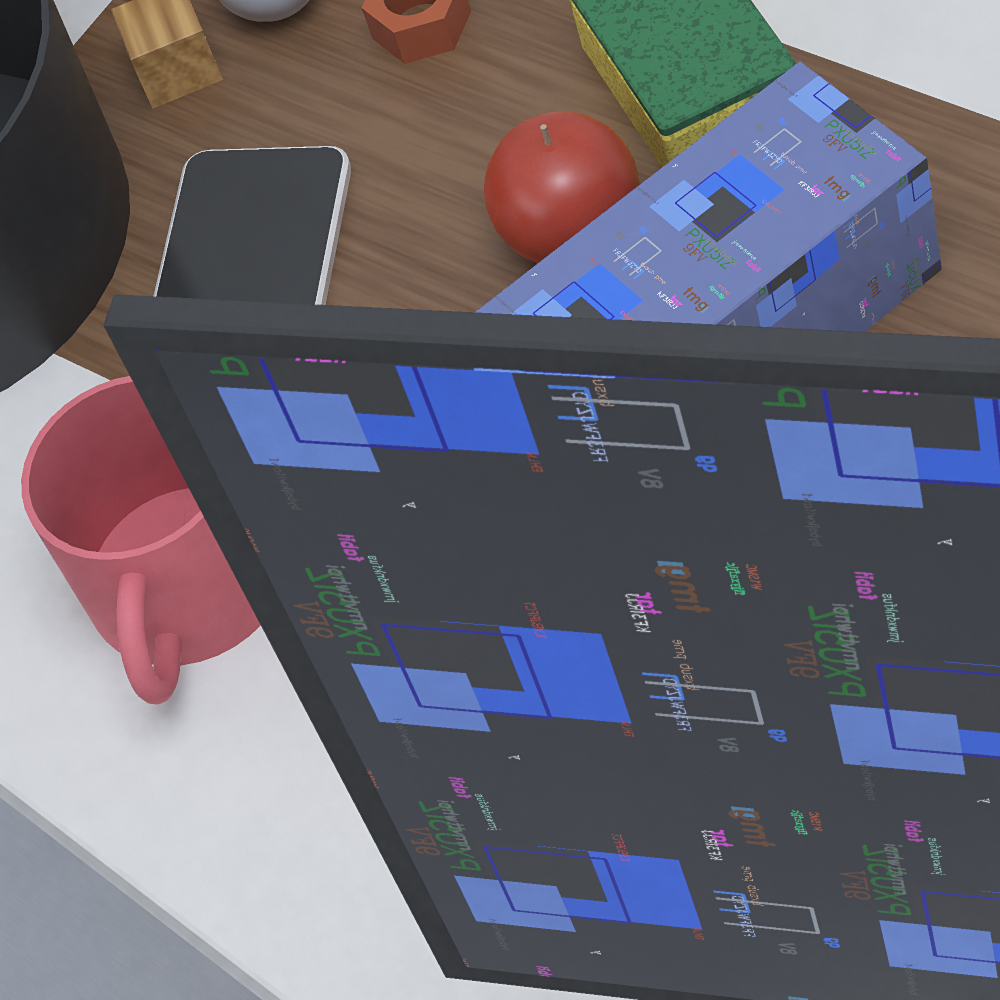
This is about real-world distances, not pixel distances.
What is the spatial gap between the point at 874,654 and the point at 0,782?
54.5cm

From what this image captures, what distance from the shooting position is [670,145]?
3.927ft

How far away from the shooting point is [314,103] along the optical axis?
1.286 m

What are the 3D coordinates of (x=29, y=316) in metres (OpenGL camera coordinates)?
(-0.191, 0.074, -1.216)

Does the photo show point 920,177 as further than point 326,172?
No

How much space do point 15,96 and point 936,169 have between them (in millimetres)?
408

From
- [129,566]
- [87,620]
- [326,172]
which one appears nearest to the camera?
[129,566]

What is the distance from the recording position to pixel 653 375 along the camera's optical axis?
0.590 m

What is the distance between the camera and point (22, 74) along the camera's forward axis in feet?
4.334

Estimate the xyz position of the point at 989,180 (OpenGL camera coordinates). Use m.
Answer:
(0.194, 0.127, -1.191)

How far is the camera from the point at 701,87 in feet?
3.923

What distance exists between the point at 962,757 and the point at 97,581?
0.474 m

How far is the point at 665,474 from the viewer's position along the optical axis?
2.032 feet

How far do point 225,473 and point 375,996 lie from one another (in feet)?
1.423

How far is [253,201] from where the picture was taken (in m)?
1.252

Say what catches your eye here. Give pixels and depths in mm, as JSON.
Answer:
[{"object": "block", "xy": [166, 48], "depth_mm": 1279}, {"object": "mug", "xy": [126, 504], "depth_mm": 1177}]

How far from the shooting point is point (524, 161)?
3.843ft

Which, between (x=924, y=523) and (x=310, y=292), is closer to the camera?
(x=924, y=523)
